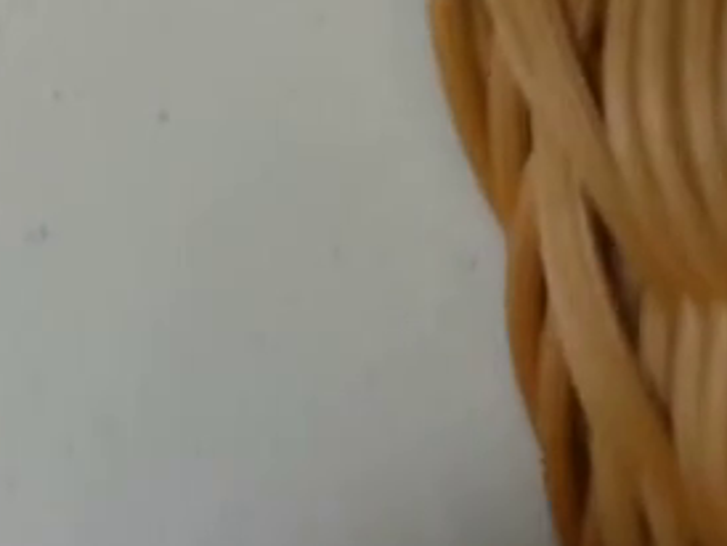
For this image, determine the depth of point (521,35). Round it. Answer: Maybe 0.11 m.
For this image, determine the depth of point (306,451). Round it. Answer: Maybe 0.12 m.
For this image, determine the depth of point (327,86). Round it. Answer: Maybe 0.12 m.
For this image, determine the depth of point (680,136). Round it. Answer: Maybe 0.10 m.
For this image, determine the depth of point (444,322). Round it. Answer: Maybe 0.12 m.
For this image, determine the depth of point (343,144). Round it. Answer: Maybe 0.12 m.
